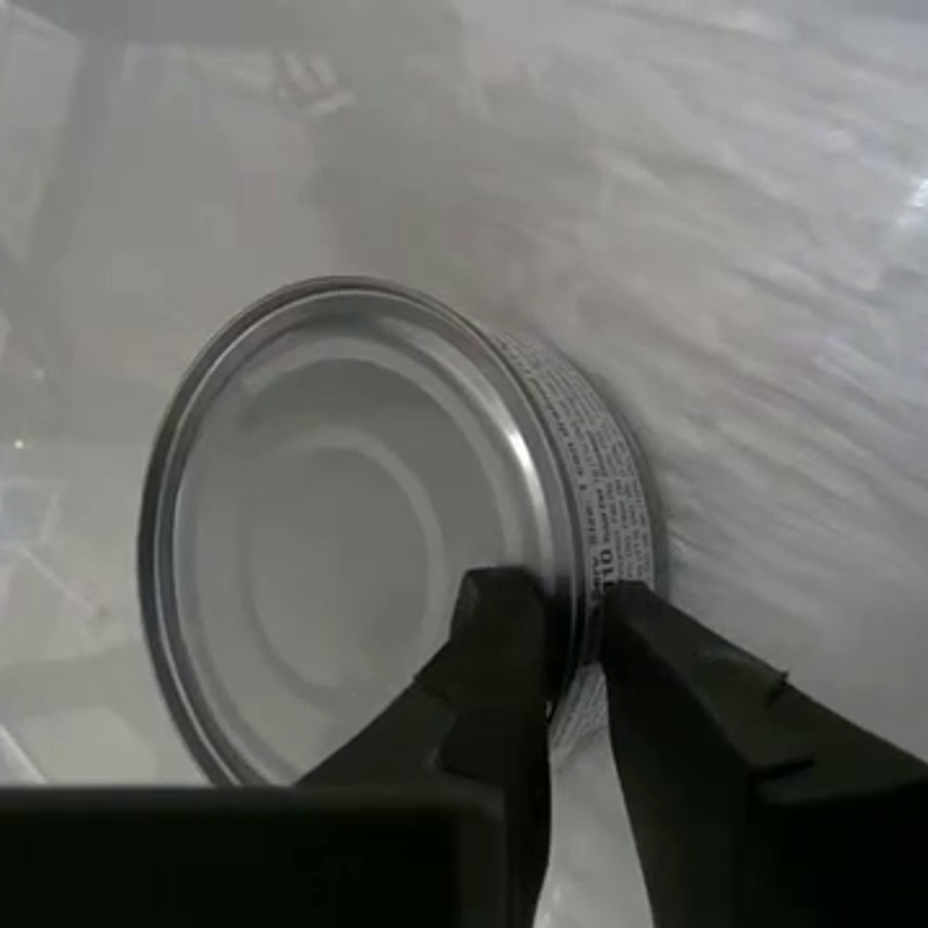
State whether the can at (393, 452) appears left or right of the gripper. Left for the can at (393, 452).
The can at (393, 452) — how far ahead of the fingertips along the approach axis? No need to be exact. Estimated 1cm.
